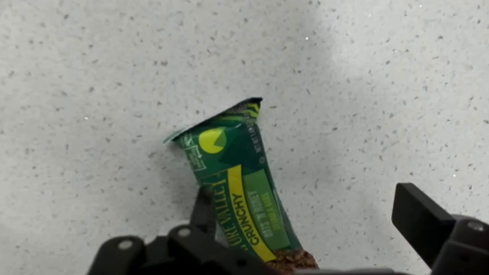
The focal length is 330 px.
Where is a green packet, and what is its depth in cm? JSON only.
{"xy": [221, 142], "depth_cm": 17.2}
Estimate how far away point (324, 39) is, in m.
0.181
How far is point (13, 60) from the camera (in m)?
0.170
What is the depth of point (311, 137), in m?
0.200
